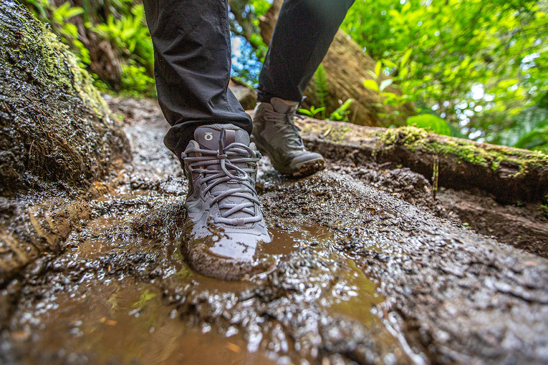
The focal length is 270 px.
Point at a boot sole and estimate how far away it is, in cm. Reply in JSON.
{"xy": [299, 167], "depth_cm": 55.6}
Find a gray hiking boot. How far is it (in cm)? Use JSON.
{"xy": [223, 204], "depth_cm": 37.9}
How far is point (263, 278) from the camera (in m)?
0.307
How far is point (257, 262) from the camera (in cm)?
31.8
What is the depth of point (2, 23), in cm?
38.5
